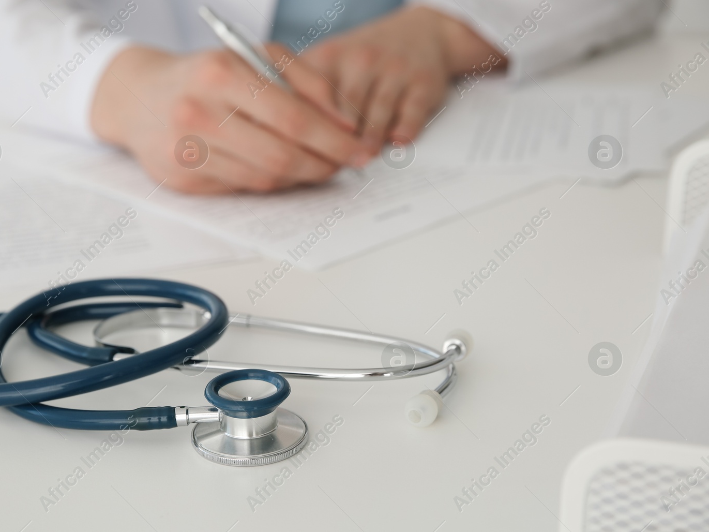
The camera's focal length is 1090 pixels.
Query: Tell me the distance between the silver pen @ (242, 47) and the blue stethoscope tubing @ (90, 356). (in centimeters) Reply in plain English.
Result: The distance separating the silver pen @ (242, 47) and the blue stethoscope tubing @ (90, 356) is roughly 26.9 centimeters.
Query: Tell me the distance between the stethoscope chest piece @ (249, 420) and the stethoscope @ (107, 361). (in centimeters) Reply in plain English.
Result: The distance separating the stethoscope chest piece @ (249, 420) and the stethoscope @ (107, 361) is roughly 7.1 centimeters.
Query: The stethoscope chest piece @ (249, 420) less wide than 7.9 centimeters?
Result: Yep
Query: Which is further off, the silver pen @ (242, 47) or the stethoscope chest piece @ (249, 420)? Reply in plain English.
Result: Between the silver pen @ (242, 47) and the stethoscope chest piece @ (249, 420), the one lying at greater depth is the silver pen.
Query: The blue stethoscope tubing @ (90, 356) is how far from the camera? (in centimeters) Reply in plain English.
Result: The blue stethoscope tubing @ (90, 356) appears at a camera distance of 43.8 centimeters.
